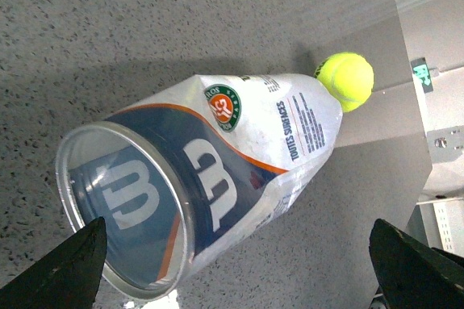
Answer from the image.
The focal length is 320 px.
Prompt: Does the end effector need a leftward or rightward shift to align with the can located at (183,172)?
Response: left

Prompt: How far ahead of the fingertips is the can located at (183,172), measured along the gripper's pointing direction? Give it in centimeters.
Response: 2.7

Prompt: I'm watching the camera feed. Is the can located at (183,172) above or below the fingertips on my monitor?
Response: above

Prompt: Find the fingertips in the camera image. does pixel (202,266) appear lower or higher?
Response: lower

